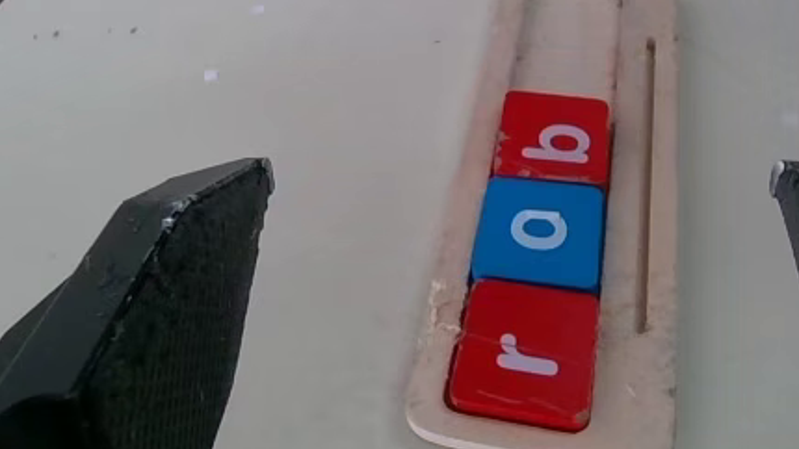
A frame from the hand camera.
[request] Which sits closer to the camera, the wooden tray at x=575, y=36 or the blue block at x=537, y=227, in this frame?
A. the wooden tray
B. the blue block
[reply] B
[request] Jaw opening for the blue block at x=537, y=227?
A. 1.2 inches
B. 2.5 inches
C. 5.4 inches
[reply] A
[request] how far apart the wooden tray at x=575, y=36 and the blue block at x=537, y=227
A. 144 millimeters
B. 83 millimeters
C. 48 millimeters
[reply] B
